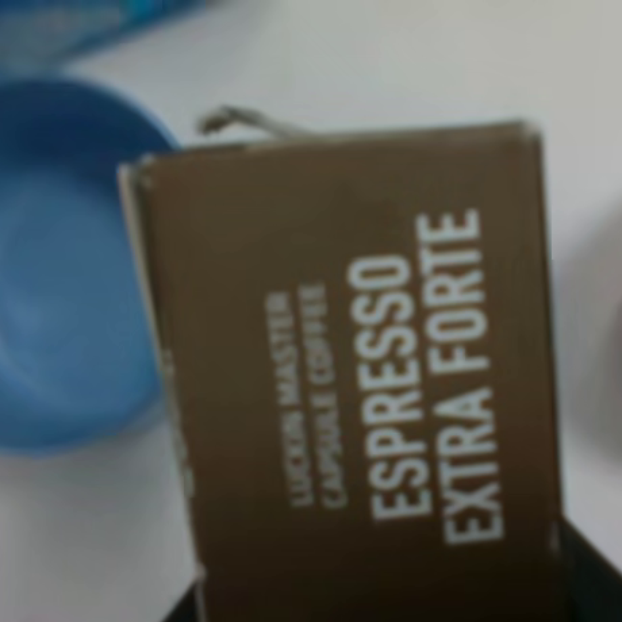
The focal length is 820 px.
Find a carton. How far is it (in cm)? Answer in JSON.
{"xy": [353, 392], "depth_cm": 7.5}
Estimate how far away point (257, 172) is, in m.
0.070
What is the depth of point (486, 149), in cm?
7.1
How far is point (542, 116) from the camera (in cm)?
27.4
